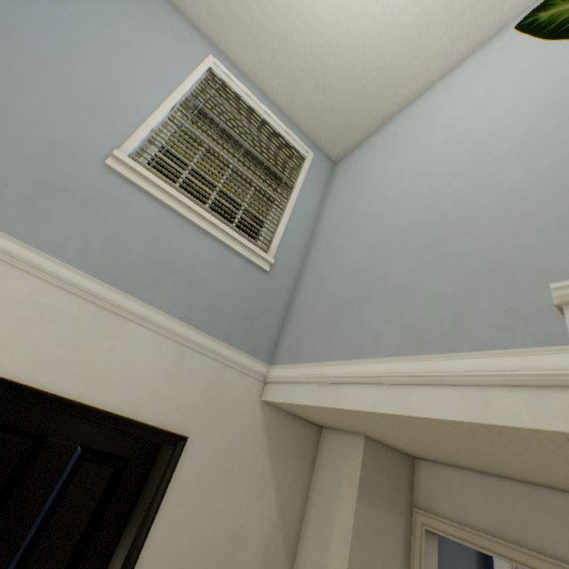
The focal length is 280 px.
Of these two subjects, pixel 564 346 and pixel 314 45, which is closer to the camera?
pixel 564 346

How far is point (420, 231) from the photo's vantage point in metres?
1.62

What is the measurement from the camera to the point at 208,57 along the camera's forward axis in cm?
255

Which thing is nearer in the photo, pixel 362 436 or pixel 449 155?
pixel 449 155

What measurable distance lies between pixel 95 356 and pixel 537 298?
198 cm

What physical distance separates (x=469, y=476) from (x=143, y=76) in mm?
3602

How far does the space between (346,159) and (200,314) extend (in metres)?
2.33

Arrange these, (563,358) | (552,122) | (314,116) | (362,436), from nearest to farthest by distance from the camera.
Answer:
1. (563,358)
2. (552,122)
3. (362,436)
4. (314,116)

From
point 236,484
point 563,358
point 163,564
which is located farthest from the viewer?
point 236,484

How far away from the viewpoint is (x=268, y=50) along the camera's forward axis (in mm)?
2547

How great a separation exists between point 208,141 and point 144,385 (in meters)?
1.96

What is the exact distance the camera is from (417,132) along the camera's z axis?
2.22m

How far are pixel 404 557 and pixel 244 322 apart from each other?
1860mm

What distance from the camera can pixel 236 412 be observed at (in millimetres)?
1875

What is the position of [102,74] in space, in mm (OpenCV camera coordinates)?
(-1239, -1433, 1939)

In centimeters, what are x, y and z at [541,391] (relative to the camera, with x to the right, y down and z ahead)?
(77, 32, 85)

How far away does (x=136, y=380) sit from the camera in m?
1.59

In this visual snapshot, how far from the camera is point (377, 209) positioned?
2090 mm

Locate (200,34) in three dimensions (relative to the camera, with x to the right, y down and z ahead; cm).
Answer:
(-76, -227, 258)

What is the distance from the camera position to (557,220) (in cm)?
107

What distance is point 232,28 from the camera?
2.49 meters

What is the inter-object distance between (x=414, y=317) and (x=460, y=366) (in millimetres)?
317

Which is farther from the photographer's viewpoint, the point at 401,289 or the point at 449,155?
the point at 449,155
